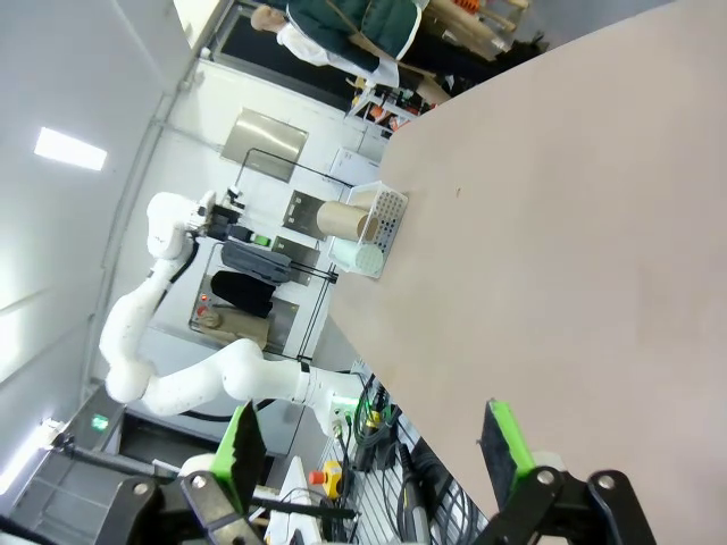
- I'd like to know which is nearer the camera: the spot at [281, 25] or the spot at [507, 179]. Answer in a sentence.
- The spot at [507, 179] is closer.
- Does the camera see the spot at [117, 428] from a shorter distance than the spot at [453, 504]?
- no
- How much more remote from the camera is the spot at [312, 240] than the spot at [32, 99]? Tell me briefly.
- About 9.2ft further away.
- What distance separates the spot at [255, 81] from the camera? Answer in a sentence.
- It's roughly 13.1ft from the lens.
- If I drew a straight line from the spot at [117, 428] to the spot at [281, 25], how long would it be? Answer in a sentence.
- They're about 15.4ft apart.
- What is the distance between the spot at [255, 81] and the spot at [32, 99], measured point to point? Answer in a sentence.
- It comes to 9.1ft.
